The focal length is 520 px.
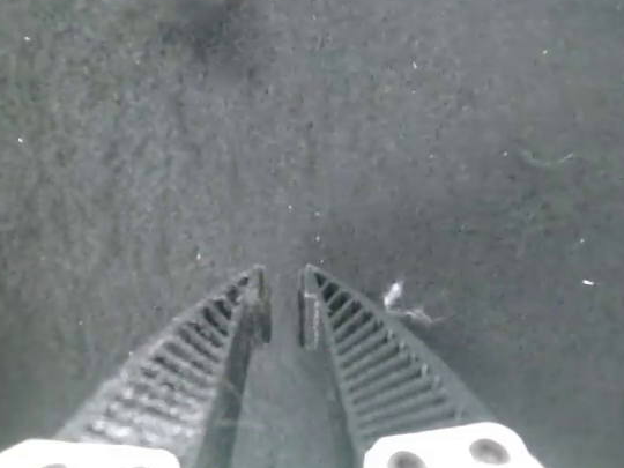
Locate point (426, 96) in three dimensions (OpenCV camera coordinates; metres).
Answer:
(0.030, -0.036, 0.136)

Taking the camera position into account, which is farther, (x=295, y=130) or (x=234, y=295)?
(x=295, y=130)

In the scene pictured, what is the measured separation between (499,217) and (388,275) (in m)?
0.032

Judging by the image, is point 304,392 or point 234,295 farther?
point 304,392

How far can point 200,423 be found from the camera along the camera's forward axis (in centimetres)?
8.4

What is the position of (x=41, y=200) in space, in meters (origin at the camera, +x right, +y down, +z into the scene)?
(-0.075, -0.009, 0.147)

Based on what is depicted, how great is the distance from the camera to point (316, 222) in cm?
13.9

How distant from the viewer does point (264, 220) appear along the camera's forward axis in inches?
5.52

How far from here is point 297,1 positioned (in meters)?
0.140

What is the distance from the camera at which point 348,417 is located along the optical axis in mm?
87

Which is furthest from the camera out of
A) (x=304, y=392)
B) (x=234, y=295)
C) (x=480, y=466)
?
(x=304, y=392)

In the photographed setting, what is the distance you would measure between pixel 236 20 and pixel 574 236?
105mm

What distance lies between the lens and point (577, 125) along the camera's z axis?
5.21 inches

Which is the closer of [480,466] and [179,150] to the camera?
[480,466]

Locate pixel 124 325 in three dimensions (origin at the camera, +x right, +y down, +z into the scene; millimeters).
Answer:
(-51, 25, 144)

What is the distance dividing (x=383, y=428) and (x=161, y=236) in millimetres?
84

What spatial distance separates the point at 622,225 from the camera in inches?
5.15

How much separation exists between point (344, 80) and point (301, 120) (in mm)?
16

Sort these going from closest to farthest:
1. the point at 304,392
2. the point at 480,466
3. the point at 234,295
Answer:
the point at 480,466
the point at 234,295
the point at 304,392

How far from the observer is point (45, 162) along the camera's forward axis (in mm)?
147

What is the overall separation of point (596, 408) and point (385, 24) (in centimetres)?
11.1

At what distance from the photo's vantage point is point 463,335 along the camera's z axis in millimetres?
135
